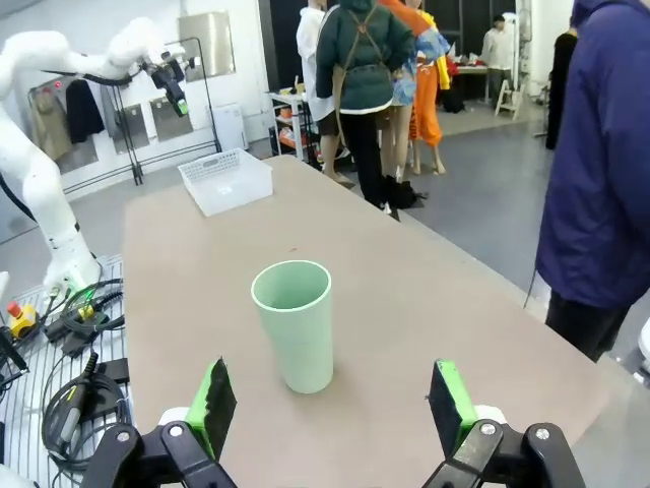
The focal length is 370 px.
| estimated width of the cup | 2.9 inches |
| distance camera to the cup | 14.5 inches |
